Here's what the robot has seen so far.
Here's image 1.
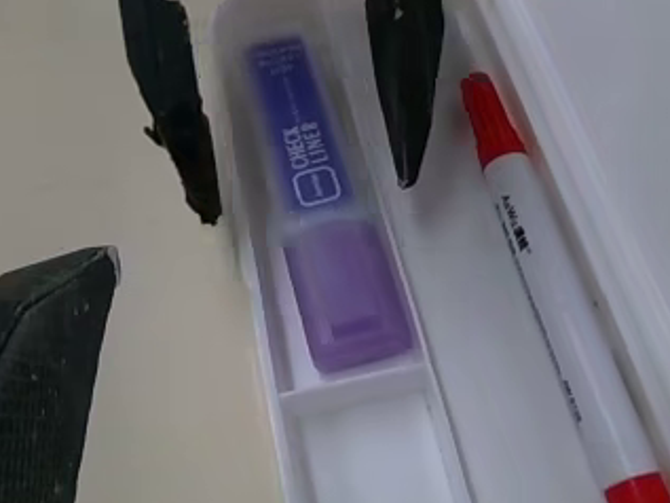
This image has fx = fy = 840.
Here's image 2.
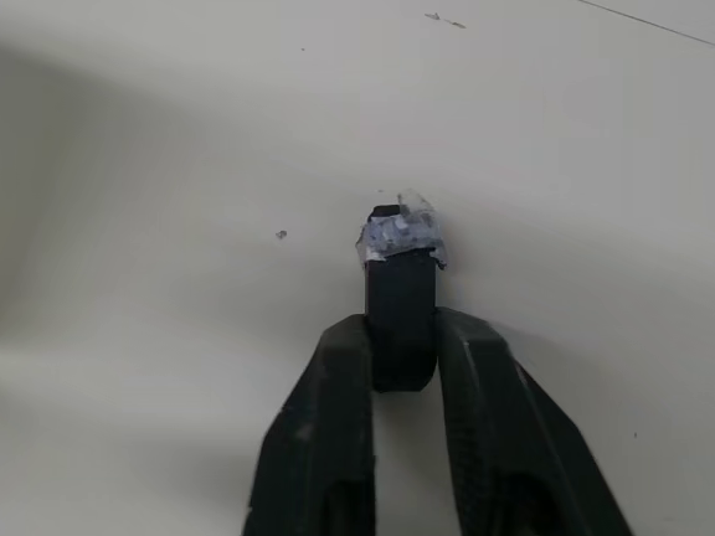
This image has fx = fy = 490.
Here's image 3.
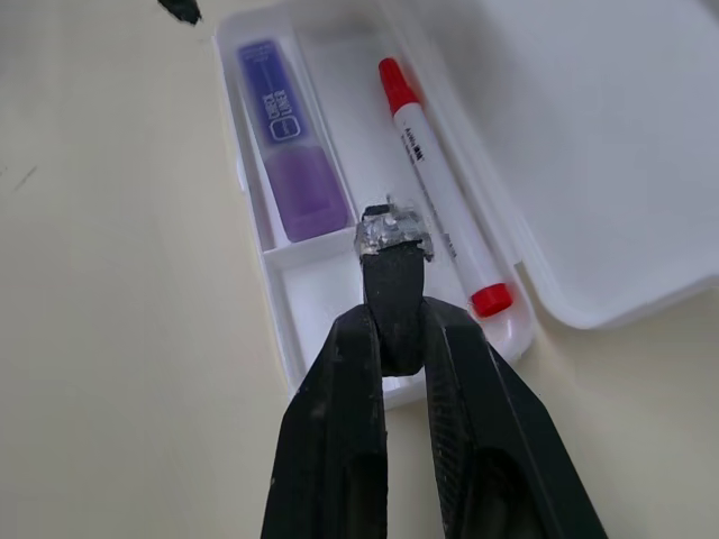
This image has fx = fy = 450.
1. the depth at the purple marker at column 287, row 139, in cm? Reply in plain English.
Looks like 18.6 centimetres.
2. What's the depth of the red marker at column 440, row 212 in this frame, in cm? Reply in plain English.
It's roughly 17.8 centimetres from the lens.
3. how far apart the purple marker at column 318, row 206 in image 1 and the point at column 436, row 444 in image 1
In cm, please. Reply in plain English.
Approximately 6.8 centimetres.
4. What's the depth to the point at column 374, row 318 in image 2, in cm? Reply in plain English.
Estimated at 9.2 centimetres.
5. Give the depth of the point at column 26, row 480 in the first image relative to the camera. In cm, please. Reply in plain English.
It's 7.4 centimetres away.
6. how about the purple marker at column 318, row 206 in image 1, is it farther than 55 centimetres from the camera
no
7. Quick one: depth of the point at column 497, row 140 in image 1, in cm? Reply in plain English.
About 23.5 centimetres.
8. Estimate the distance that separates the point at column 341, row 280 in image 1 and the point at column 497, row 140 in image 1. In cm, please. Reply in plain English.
Just about 6.2 centimetres.
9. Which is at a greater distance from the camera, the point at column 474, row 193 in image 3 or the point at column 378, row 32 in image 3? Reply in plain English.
The farther one is the point at column 378, row 32 in image 3.
